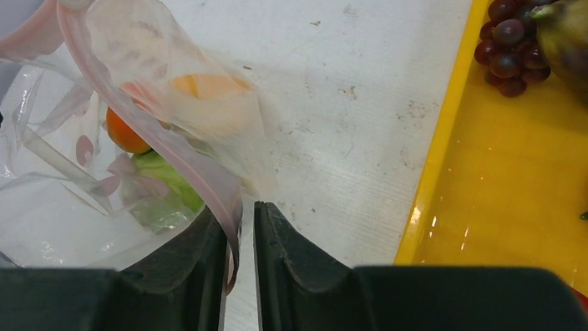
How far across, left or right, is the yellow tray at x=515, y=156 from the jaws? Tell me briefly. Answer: 231 mm to the right, roughly.
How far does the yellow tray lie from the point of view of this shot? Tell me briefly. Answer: That's 305 mm.
